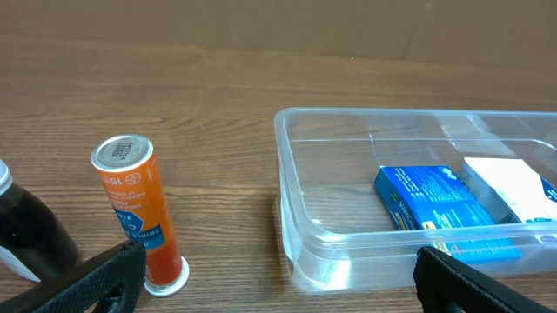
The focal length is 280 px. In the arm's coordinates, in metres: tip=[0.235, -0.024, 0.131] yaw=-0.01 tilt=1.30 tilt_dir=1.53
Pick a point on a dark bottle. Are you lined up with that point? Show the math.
Dark bottle: at (39, 255)
Going straight down, the gripper lands: below the image
Error right in the image ≈ -0.141 m
Error up in the image ≈ 0.043 m
Image right, in the arm's axes = (cos(yaw), sin(yaw)) = (cos(-0.01), sin(-0.01)) = (1.000, -0.010)
Image up, in the arm's axes = (-sin(yaw), cos(yaw)) = (0.010, 1.000)
Move = error right * image right + error up * image up = -0.141 * (1.000, -0.010) + 0.043 * (0.010, 1.000) = (-0.141, 0.044) m
Goal = tip + move = (0.235, -0.024) + (-0.141, 0.044) = (0.094, 0.020) m
Distance to move = sqrt((-0.141)^2 + 0.044^2) = 0.148 m
Lined up (within 0.02 m)? 0.148 >= 0.02, so no
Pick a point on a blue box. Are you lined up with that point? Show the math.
Blue box: at (430, 203)
Going straight down, the gripper lands: below the image
Error right in the image ≈ 0.156 m
Error up in the image ≈ 0.123 m
Image right, in the arm's axes = (cos(yaw), sin(yaw)) = (cos(-0.01), sin(-0.01)) = (1.000, -0.010)
Image up, in the arm's axes = (-sin(yaw), cos(yaw)) = (0.010, 1.000)
Move = error right * image right + error up * image up = 0.156 * (1.000, -0.010) + 0.123 * (0.010, 1.000) = (0.157, 0.121) m
Goal = tip + move = (0.235, -0.024) + (0.157, 0.121) = (0.392, 0.097) m
Distance to move = sqrt(0.157^2 + 0.121^2) = 0.198 m
Lined up (within 0.02 m)? 0.198 >= 0.02, so no
